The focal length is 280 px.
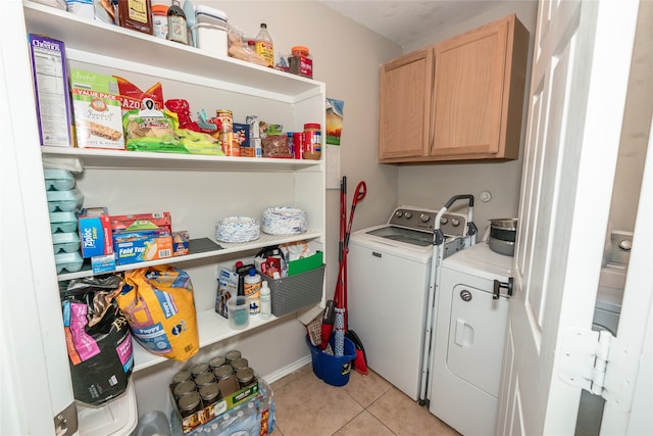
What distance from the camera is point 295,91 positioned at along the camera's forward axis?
163cm

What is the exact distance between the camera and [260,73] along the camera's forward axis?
4.41ft

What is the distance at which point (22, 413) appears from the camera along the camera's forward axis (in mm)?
505

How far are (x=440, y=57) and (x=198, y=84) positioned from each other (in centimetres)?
151

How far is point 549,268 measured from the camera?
599mm

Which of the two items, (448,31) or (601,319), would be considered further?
(448,31)

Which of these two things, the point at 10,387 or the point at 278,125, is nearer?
the point at 10,387

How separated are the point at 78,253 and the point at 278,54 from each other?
1.43 m

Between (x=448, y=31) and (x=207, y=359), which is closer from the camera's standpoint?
(x=207, y=359)

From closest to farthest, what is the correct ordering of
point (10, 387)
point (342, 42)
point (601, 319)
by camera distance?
point (10, 387) < point (601, 319) < point (342, 42)

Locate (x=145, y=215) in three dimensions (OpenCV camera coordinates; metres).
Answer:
(-0.79, -0.01, 1.20)

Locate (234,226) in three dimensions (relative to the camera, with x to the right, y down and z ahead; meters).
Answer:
(-0.45, 0.04, 1.35)

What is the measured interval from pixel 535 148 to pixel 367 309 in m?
1.43

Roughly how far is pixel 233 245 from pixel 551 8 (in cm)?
141

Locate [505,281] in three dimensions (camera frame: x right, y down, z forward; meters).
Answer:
(0.84, 0.30, 1.31)

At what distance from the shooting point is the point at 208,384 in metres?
1.41

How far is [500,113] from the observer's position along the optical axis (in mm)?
1617

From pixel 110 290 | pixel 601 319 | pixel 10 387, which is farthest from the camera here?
pixel 110 290

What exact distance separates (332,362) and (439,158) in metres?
1.57

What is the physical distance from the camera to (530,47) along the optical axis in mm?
1740

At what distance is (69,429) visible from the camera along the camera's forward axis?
25.4 inches

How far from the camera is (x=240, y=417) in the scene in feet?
4.66

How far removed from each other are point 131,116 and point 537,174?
1420 millimetres
